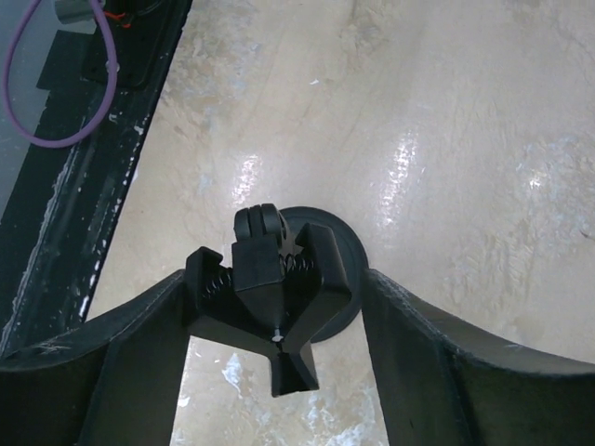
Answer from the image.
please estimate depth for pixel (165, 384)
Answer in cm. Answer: 10.7
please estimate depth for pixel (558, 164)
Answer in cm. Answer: 32.8
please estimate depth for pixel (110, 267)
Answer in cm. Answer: 35.2
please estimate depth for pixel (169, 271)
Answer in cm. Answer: 34.5
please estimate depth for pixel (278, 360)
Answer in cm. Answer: 14.8
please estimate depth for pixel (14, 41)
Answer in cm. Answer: 40.4
